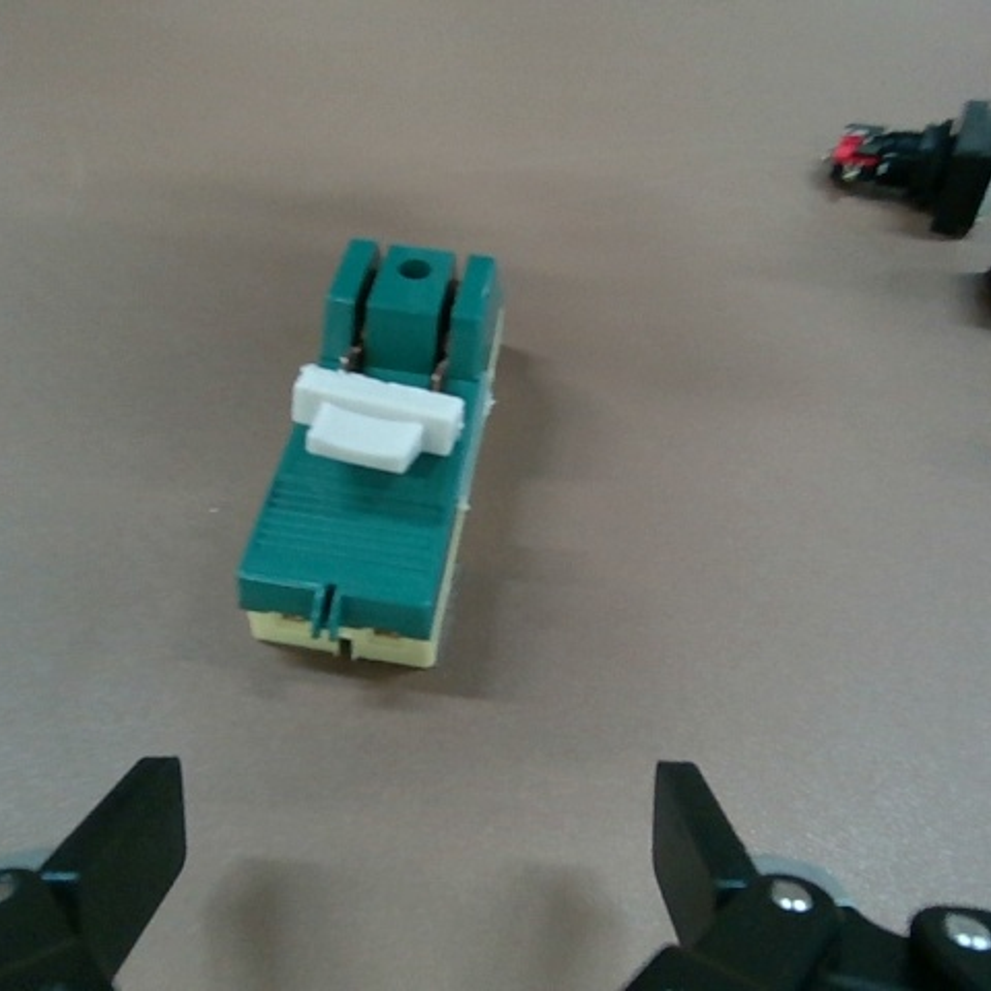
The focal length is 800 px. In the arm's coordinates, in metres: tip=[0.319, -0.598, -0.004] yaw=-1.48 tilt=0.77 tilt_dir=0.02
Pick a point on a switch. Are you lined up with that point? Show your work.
Switch: at (380, 496)
Spot straight below the gripper: (418, 818)
Error right in the picture ~ -0.010 m
Error up in the picture ~ 0.061 m
Picture right, in the arm's axes = (cos(yaw), sin(yaw)) = (cos(-1.48), sin(-1.48)) = (0.091, -0.996)
Picture up, in the arm's axes = (-sin(yaw), cos(yaw)) = (0.996, 0.091)
Move = error right * picture right + error up * picture up = -0.010 * (0.091, -0.996) + 0.061 * (0.996, 0.091) = (0.060, 0.016) m
New position = tip + move = (0.319, -0.598) + (0.060, 0.016) = (0.379, -0.582) m
Length of the move = sqrt(0.060**2 + 0.016**2) = 0.062 m
Lined up (within 0.02 m)? 0.062 >= 0.02, so no
